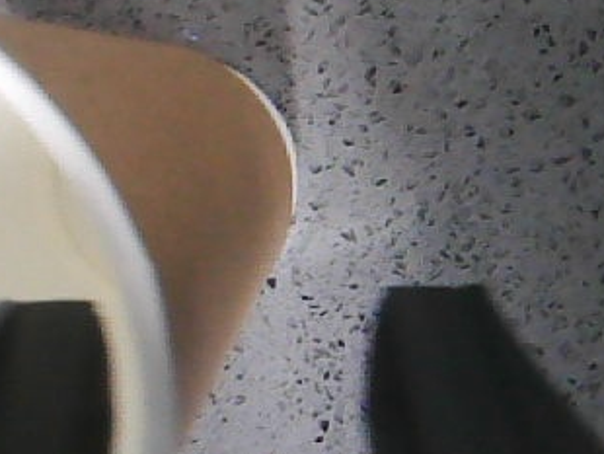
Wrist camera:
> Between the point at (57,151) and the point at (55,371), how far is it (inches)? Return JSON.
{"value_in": 0.8}
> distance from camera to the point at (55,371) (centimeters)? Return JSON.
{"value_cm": 8.9}
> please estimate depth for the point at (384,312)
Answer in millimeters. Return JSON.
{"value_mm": 100}
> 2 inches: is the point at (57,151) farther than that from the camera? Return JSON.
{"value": true}
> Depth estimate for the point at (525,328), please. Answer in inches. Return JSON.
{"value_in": 8.5}
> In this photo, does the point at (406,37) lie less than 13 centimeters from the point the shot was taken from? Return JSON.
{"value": false}
